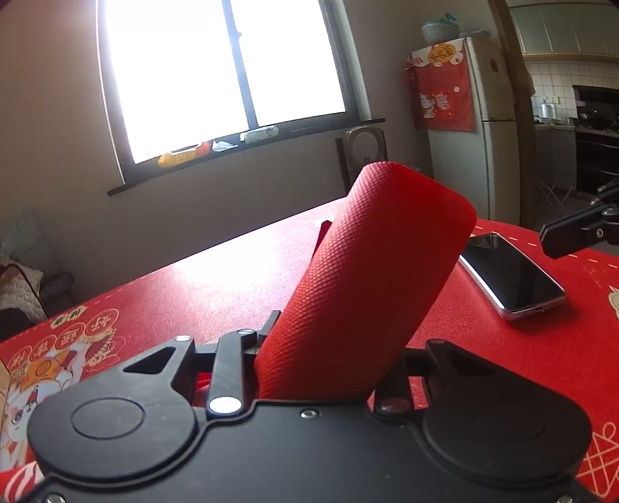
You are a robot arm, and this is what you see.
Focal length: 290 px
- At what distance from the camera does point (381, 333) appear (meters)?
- Maybe 0.07 meters.
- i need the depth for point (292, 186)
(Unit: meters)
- That's 1.50 meters.
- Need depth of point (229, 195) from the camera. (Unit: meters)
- 1.35 meters from the camera.
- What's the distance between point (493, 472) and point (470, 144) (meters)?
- I'd say 1.80 meters.
